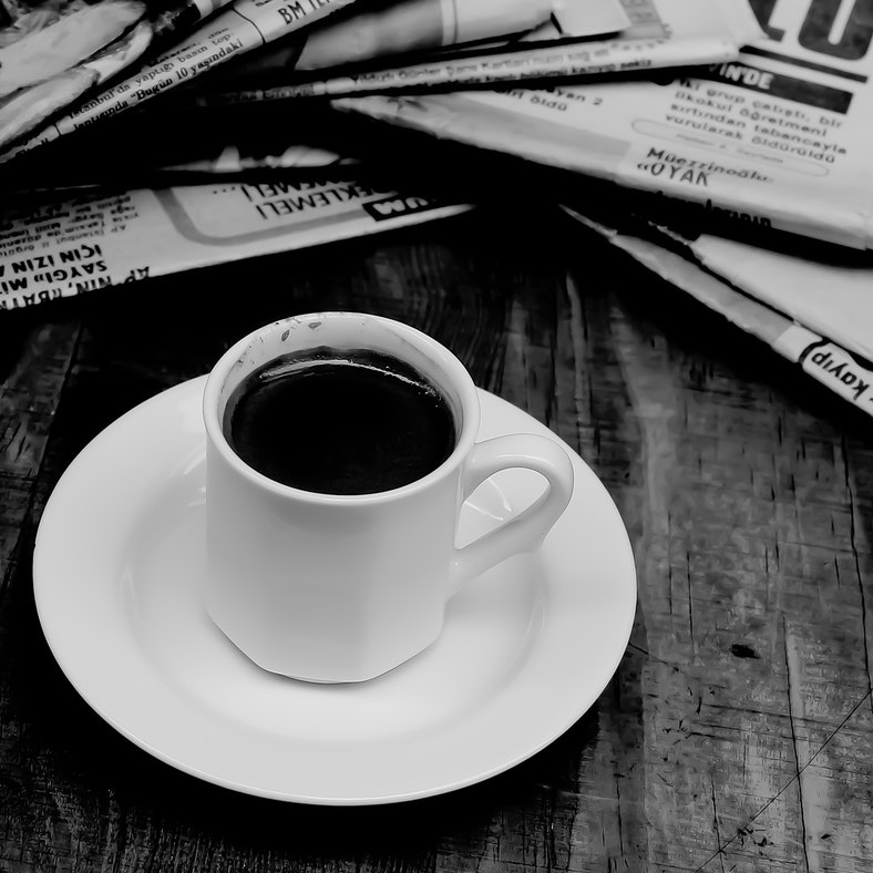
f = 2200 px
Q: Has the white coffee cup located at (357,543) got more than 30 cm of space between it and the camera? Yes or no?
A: Yes
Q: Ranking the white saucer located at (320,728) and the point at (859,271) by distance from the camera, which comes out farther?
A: The point at (859,271) is the farther one.
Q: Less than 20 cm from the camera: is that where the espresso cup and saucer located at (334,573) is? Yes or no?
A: No
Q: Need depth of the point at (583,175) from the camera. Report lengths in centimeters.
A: The point at (583,175) sits about 54.2 cm away.
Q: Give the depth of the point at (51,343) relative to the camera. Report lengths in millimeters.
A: 513 mm.
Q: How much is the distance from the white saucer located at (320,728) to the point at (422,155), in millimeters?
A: About 177 mm.
